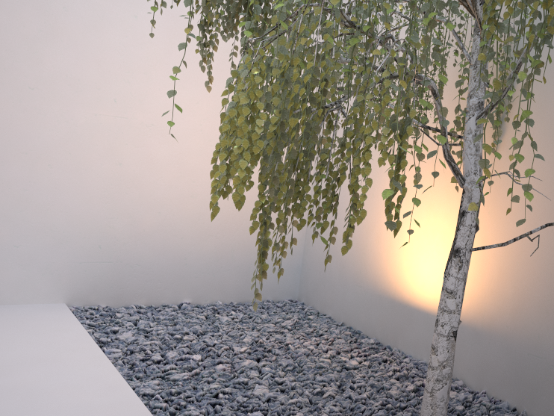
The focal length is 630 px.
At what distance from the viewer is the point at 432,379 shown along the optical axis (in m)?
2.44

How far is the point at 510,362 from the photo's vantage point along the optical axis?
281 centimetres

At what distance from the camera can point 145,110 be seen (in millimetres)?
4290

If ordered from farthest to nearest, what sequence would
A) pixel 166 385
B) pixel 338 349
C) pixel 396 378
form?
pixel 338 349 → pixel 396 378 → pixel 166 385

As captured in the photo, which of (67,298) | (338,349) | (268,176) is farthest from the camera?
(67,298)

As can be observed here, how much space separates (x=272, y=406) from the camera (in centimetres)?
276

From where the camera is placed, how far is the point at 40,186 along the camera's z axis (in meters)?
4.12

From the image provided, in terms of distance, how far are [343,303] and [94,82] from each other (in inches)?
78.3

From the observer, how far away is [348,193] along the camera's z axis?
4.31 m

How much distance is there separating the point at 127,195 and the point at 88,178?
227mm

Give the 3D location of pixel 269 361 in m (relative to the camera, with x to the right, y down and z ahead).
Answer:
(-0.03, 0.79, 3.35)

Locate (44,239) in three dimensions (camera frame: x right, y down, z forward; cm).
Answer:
(-126, 19, 416)

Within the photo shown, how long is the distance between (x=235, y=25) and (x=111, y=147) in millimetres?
2033

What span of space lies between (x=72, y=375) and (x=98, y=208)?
4.79ft

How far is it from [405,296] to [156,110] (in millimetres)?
1946

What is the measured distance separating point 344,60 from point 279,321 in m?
2.39

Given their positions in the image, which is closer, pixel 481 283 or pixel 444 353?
pixel 444 353

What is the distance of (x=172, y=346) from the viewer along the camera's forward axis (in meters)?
3.53

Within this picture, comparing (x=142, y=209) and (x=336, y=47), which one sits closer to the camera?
(x=336, y=47)

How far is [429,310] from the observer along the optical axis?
11.2ft

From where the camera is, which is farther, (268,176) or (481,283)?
(481,283)

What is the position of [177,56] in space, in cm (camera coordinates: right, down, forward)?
(-60, -94, 432)

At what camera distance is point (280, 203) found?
67.9 inches
